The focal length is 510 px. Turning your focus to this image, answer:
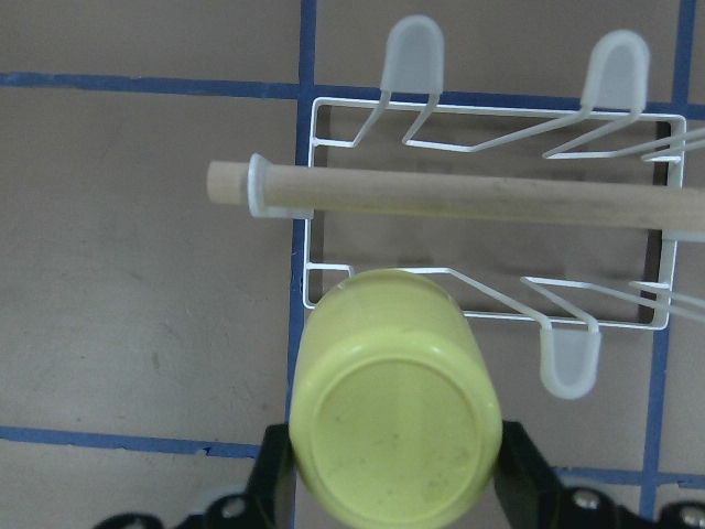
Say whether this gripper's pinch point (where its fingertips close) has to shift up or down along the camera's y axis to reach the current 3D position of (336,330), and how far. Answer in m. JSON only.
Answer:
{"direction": "up", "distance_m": 0.039}

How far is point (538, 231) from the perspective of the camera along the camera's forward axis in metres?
0.328

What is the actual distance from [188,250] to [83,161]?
9.1 cm

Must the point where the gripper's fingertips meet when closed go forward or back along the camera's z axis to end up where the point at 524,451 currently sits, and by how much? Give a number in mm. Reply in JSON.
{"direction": "back", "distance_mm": 26}

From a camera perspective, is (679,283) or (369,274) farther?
(679,283)

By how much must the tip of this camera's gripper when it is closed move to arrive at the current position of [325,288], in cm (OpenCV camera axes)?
(-3.1, -4.2, 17.5)

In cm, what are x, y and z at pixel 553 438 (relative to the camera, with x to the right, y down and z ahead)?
(13.1, 11.4, 33.8)

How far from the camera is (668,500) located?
337 millimetres

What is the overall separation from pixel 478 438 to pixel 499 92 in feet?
0.822

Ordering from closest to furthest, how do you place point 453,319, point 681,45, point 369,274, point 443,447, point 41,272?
point 443,447, point 453,319, point 369,274, point 681,45, point 41,272

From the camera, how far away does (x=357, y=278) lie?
17.8cm

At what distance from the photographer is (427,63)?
168 mm

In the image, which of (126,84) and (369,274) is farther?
(126,84)

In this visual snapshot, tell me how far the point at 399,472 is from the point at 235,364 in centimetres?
22.7

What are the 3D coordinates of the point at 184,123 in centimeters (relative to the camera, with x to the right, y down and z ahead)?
(-11.0, -9.1, 33.2)

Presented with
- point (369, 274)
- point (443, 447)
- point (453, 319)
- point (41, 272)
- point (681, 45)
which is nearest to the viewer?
point (443, 447)

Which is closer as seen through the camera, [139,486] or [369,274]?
[369,274]

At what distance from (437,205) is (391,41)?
5.8cm

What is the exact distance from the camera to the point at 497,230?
1.078 feet

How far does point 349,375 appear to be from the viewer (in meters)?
0.131

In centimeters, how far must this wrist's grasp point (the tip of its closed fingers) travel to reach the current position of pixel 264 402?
19.9

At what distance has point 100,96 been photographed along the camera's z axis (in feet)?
1.091

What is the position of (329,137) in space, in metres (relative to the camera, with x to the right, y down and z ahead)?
(-0.016, -0.082, 0.328)

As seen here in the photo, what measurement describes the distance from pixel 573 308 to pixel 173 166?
275 millimetres

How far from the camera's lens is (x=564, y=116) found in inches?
12.55

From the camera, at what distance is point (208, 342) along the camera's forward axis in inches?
13.43

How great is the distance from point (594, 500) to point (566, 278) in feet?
0.792
